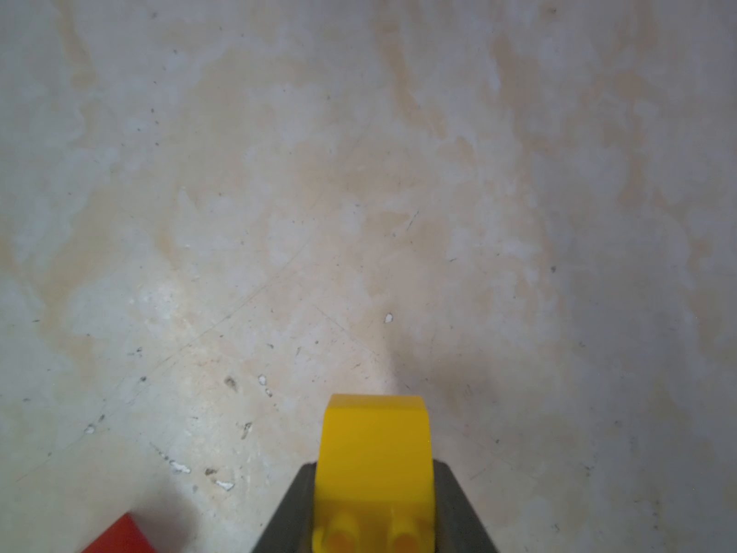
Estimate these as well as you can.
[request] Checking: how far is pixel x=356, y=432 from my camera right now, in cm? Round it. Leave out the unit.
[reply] 9
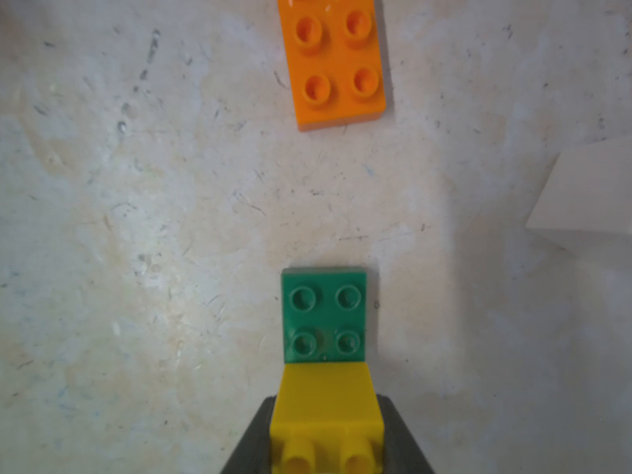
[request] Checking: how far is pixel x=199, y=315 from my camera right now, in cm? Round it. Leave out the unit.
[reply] 11
